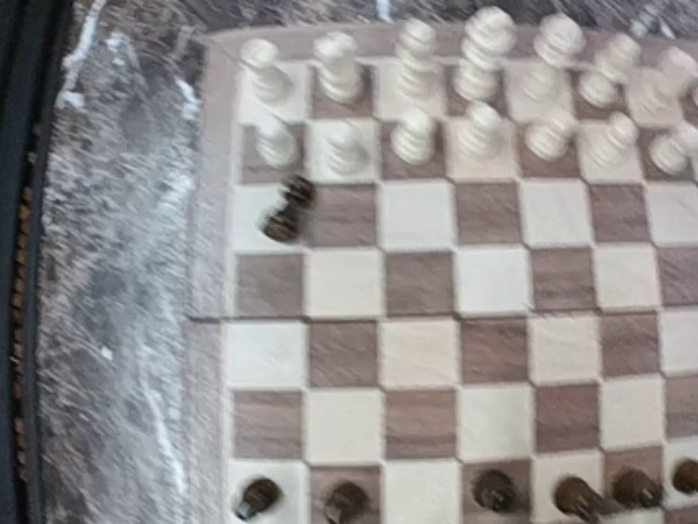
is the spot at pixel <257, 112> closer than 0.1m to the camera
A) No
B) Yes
A)
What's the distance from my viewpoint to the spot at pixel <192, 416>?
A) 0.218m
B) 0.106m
A)
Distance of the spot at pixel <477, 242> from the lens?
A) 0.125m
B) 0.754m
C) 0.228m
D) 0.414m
C)
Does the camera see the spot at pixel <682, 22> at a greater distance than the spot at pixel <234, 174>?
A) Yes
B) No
A)
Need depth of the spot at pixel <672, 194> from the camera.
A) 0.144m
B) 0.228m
B)
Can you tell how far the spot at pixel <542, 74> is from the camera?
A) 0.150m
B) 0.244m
B)
